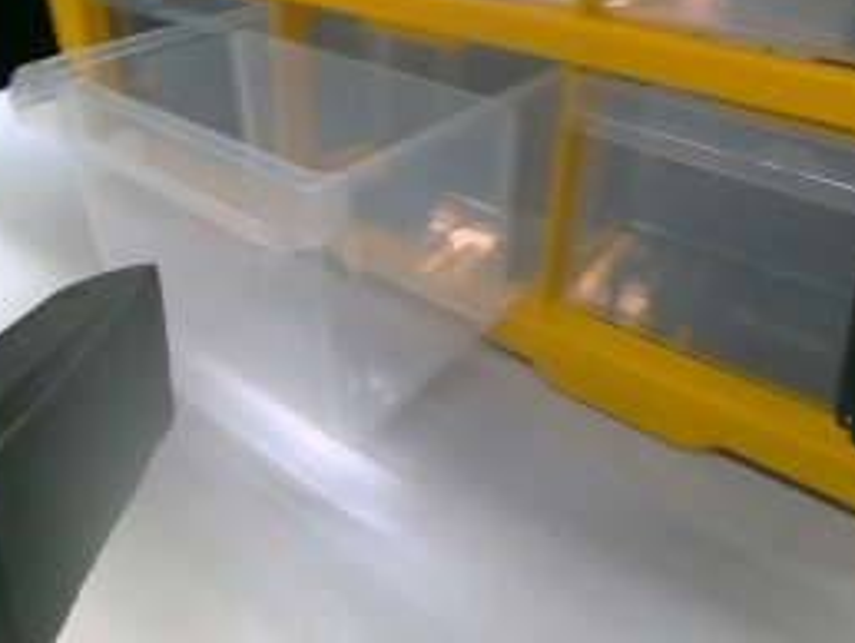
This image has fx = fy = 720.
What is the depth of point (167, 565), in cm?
18.2
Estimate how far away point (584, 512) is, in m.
0.199
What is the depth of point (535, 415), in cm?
23.0
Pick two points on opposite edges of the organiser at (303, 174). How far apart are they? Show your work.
Actual size: about 13.7 cm
Opposite edges: (79, 170), (524, 276)
Apparent size = sqrt((524 - 79)^2 + (276 - 170)^2) = 457 px
